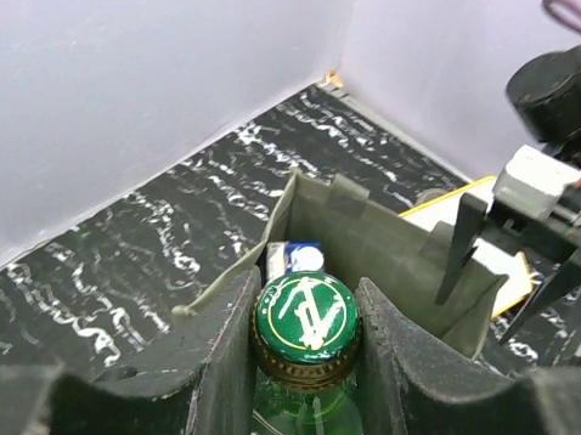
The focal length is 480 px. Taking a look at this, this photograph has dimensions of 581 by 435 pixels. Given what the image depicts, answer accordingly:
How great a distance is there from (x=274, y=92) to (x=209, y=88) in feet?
0.65

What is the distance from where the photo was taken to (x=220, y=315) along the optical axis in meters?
0.10

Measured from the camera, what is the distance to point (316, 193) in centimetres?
51.1

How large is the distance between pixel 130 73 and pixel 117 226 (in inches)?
9.70

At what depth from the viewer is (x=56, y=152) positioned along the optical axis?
0.71m

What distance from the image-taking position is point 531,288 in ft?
2.56

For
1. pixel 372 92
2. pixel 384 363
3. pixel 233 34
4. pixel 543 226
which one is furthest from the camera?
pixel 372 92

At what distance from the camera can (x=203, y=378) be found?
71mm

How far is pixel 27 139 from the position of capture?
2.167 feet

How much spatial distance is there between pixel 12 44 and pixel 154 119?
26.0 cm

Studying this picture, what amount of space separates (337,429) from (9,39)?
0.62 meters

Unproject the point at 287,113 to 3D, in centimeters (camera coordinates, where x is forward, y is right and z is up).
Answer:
(103.6, -0.6, 22.4)

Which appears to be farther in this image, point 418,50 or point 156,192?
point 418,50

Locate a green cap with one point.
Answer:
[306,316]

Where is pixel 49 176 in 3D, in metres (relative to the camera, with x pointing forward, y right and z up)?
(0.721, -0.358, 0.060)

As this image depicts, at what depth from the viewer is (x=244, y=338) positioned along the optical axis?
0.09 m

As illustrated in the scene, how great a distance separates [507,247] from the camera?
0.43 m

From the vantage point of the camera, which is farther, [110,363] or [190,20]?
[190,20]
